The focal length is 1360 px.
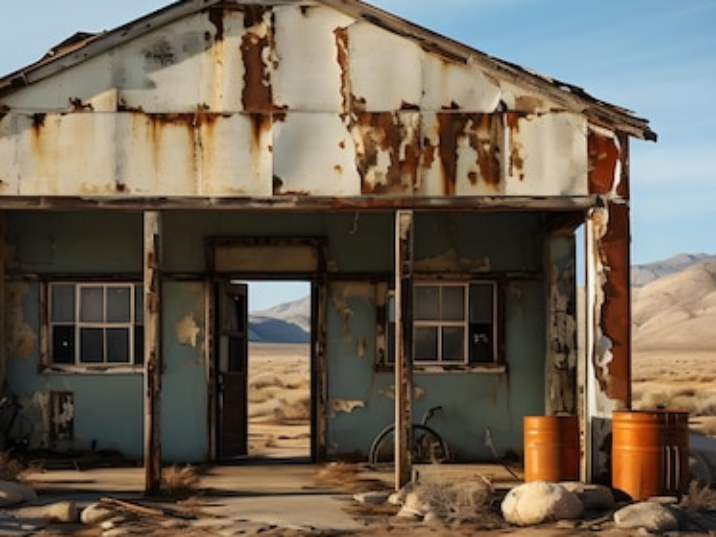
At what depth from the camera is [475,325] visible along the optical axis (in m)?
17.8

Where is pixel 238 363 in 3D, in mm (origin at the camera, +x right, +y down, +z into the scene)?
(-1612, 1288, 18425)

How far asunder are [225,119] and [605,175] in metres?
3.93

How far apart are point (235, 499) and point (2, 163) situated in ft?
13.6

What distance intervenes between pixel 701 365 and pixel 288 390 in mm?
36396

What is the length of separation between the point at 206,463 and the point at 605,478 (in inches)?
218

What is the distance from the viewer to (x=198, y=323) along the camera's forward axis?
57.0 ft

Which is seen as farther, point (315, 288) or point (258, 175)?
point (315, 288)

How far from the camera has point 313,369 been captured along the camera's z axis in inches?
687

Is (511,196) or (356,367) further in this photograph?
(356,367)

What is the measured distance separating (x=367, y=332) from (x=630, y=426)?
16.9 feet

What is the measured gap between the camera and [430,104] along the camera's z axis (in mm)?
14125

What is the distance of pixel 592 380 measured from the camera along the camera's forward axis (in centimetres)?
1411

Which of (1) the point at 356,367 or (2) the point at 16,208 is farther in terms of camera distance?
(1) the point at 356,367

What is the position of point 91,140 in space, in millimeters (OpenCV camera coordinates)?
(-2729, -1308, 13848)

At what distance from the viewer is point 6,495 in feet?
42.0

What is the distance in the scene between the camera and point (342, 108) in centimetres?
1407

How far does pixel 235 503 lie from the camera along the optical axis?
13.4 meters

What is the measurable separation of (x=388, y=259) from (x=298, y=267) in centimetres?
119

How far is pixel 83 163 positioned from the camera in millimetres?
13817

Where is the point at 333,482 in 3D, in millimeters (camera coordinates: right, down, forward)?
(-279, 2390, 15220)
